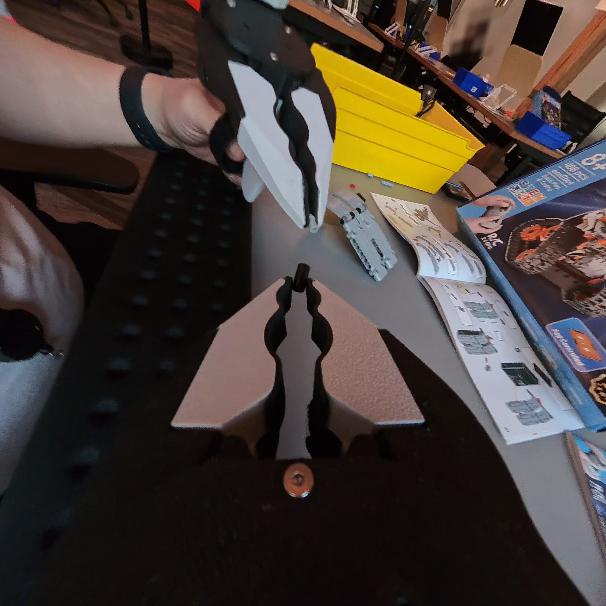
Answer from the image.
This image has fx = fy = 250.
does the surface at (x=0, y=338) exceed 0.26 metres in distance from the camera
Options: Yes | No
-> No
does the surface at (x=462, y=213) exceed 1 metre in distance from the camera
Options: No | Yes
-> No
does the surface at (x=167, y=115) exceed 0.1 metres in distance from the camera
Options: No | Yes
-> Yes
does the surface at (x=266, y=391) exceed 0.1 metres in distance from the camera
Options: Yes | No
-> No
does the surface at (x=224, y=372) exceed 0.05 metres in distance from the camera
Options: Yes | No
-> Yes
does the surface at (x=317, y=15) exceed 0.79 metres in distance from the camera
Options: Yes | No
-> Yes
